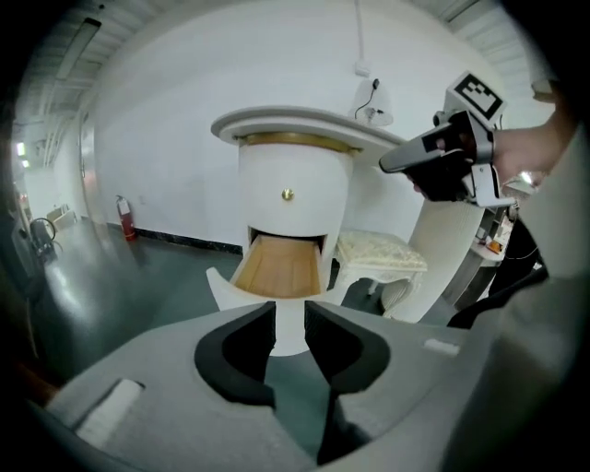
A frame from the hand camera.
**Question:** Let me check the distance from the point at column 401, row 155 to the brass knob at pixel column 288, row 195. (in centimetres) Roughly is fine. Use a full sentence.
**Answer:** As the crow flies, the point at column 401, row 155 to the brass knob at pixel column 288, row 195 is 24 cm.

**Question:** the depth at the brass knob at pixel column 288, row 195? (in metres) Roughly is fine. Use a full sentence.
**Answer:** The camera sees the brass knob at pixel column 288, row 195 at a depth of 0.32 m.

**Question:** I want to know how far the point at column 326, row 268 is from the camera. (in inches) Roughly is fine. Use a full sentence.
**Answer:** The point at column 326, row 268 lies at roughly 21 in from the camera.

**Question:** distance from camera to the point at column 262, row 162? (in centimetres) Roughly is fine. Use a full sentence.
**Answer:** The point at column 262, row 162 lies at roughly 31 cm from the camera.

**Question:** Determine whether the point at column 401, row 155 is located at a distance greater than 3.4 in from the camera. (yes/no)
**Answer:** Yes.

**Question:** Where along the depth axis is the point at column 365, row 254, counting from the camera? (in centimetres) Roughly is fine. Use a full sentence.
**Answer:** From where the picture was taken, the point at column 365, row 254 is about 43 cm away.

